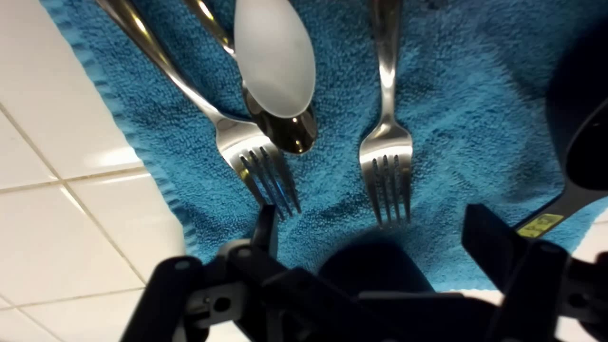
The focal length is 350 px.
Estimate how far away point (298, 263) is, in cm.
24.7
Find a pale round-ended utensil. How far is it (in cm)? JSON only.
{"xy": [273, 45], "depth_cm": 14.6}
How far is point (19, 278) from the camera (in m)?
0.256
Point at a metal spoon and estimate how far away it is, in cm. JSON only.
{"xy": [292, 132], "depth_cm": 16.7}
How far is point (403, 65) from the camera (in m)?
0.161
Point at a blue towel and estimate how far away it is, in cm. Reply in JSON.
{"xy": [484, 46], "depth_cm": 15.7}
